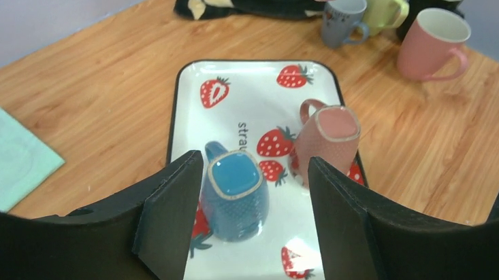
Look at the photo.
1. Using only one horizontal arrow key, which one, right or left, walks a crosshair from the pale pink mug seen at [440, 31] onto the blue mug seen at [233, 190]?
left
2. If the camera were pointing due south, would the blue mug seen at [233, 190] be east or west of the pale pink mug seen at [440, 31]?
east
3. If the photo were a map with north at the top, would the blue mug seen at [233, 190] be north of the pale pink mug seen at [440, 31]?
no
4. In a camera coordinate system whose z axis points into the scene, would the pale pink mug seen at [440, 31] sit at a lower z than the blue mug seen at [233, 190]?
no
5. Zoomed in at the top of this image and scrolling down, which of the pale pink mug seen at [440, 31] or the blue mug seen at [233, 190] comes into view first?
the pale pink mug
